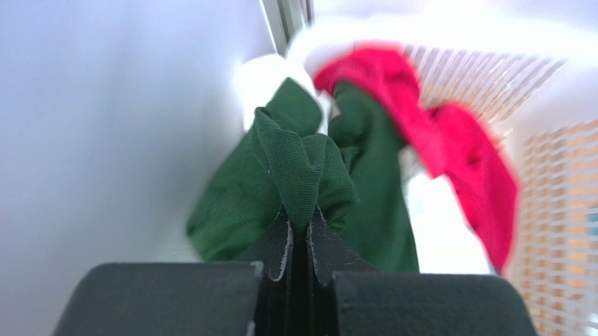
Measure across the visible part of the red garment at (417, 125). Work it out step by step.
True size ≈ 19.8 cm
Opposite edges: (347, 55), (514, 222)
Apparent size = sqrt((514 - 347)^2 + (222 - 55)^2) = 236 px
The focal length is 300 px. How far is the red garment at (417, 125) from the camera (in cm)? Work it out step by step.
Distance = focal length * true size / apparent size = 300 * 19.8 / 236 = 25.2 cm
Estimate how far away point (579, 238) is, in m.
0.233
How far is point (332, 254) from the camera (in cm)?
8.6
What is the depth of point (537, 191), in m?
0.271
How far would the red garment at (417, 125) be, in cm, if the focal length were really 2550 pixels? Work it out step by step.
Distance = focal length * true size / apparent size = 2550 * 19.8 / 236 = 213.9 cm
